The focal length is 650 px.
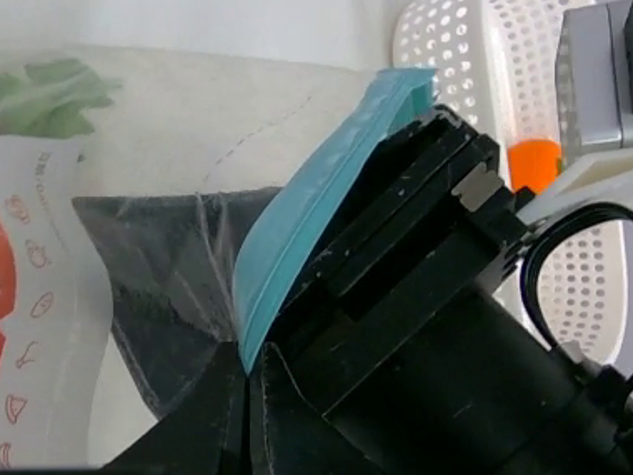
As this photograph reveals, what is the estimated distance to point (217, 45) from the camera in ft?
1.185

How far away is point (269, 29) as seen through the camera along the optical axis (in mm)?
396

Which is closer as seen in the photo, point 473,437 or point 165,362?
point 473,437

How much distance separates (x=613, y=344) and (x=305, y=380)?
21.02 inches

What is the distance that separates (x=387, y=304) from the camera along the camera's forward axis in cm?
14.6

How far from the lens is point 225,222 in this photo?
0.169 m

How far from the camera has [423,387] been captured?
15.0cm

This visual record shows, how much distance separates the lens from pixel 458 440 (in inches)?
5.78

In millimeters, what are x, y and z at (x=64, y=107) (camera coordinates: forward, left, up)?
(274, 109, 56)

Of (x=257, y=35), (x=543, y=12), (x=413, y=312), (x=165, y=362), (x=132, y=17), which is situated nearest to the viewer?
(x=413, y=312)

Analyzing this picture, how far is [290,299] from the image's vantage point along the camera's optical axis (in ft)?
0.501

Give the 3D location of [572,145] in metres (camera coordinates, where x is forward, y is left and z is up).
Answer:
(0.166, -0.061, 0.022)

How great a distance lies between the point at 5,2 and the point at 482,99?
29.3cm

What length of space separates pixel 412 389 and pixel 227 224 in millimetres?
62

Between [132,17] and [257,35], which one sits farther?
[257,35]

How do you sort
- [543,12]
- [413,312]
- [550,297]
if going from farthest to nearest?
[550,297], [543,12], [413,312]

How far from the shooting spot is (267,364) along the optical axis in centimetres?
12.5

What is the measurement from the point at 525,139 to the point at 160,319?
539 millimetres

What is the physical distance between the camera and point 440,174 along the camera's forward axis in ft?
0.500

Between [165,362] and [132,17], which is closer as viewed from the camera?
[165,362]

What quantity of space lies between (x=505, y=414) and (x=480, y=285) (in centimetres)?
3.0

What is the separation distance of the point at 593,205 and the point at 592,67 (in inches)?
1.33

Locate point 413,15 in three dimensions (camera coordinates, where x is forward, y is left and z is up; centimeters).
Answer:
(47.9, -6.7, 15.6)
